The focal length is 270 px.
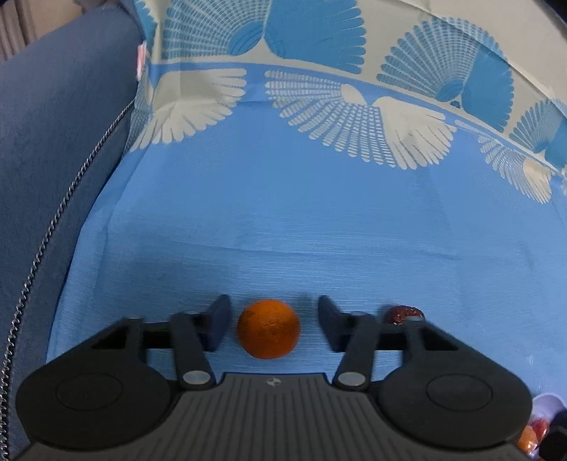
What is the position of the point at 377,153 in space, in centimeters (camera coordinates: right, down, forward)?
(11.2, -9.2, 26.6)

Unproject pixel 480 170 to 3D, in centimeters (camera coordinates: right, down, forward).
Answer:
(27.7, -9.0, 27.0)

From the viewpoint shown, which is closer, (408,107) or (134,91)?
(134,91)

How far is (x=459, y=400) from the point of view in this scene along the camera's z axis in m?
0.042

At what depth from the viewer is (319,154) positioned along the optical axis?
0.259m

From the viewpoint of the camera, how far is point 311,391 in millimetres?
56

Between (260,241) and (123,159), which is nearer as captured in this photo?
(260,241)

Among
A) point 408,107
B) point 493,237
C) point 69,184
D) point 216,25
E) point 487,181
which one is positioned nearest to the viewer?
point 69,184

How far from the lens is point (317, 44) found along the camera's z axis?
26.7 cm

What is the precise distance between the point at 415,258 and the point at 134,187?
263mm

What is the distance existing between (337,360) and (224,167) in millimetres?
194

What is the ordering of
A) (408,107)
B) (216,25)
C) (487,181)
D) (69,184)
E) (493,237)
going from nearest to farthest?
(69,184) < (493,237) < (216,25) < (487,181) < (408,107)

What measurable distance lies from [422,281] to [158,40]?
0.399m

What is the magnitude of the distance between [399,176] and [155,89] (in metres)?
0.318

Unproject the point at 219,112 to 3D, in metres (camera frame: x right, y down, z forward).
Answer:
(-0.069, -0.151, 0.292)

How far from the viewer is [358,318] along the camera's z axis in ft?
0.321

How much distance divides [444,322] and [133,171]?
12.51 inches

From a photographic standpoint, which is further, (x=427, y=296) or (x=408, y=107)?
(x=408, y=107)

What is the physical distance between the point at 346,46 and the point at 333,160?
16.9 cm

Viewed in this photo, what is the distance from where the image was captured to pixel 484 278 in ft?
0.640

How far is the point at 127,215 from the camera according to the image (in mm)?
203

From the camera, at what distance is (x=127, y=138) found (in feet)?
0.855

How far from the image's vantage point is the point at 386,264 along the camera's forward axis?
201mm
